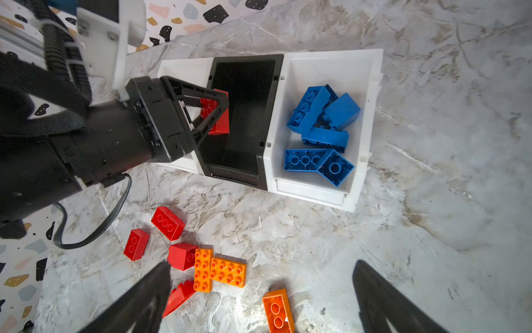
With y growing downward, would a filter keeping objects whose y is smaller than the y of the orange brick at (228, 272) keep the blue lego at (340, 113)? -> yes
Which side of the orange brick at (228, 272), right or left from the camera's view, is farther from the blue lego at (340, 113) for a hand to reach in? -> left
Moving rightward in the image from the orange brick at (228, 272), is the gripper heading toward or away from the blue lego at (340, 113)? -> toward
